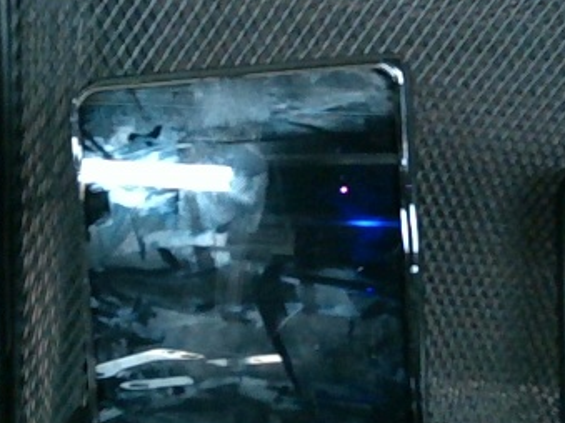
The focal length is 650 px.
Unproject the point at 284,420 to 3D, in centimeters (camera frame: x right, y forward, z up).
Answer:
(0.1, 15.3, -4.9)

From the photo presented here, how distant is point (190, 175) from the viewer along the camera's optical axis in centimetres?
15.0

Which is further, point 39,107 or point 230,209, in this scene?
point 39,107

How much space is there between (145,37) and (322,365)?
0.122 m

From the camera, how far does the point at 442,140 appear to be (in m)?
0.237

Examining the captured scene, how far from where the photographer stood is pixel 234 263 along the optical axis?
0.151 m

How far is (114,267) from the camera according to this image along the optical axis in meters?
0.153

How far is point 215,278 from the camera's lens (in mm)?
152

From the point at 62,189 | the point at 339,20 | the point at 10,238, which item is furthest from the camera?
the point at 339,20

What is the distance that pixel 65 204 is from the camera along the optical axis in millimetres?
190

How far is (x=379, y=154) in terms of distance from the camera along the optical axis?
0.477 ft

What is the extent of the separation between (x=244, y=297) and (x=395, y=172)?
0.149ft

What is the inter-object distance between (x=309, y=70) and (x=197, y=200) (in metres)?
0.039

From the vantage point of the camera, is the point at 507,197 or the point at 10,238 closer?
the point at 10,238

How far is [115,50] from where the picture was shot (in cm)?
19.8

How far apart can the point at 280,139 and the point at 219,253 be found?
30 mm

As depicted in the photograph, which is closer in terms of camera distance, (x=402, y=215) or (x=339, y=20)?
(x=402, y=215)

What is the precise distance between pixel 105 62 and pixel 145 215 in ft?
0.223

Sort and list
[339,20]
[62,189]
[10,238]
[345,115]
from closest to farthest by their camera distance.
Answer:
[345,115] < [10,238] < [62,189] < [339,20]

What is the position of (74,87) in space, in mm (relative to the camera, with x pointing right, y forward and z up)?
(-59, 184, 35)

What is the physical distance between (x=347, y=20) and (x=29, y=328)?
0.143 m

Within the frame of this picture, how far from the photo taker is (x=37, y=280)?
18.0cm

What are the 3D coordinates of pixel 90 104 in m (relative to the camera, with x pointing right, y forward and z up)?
(-0.043, 0.148, 0.024)
